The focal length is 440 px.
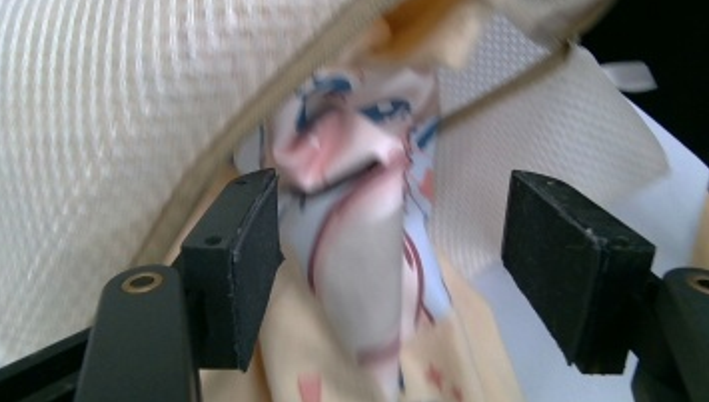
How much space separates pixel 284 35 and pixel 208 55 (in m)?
0.021

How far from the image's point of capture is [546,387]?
0.666 ft

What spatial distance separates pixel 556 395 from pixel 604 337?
0.498 ft

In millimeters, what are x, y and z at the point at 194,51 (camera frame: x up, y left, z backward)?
(39, 42, -113)

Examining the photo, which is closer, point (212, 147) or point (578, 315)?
point (578, 315)

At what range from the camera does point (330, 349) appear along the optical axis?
95mm

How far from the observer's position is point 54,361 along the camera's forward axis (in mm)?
63

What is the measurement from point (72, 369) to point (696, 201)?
14.74 inches

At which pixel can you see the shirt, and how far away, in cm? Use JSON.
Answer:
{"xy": [356, 247], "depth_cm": 11.1}

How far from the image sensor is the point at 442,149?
8.70 inches

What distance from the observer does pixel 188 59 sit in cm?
11.3

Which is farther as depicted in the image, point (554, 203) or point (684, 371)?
point (554, 203)

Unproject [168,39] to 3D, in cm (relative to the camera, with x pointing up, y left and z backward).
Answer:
(4.3, 4.9, -11.4)

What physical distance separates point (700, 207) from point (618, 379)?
0.543 feet

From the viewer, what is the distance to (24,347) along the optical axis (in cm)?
12.6

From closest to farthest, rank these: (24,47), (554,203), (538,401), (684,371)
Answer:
(684,371), (554,203), (24,47), (538,401)

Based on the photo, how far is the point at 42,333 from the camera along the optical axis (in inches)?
4.90

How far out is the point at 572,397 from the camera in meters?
0.206
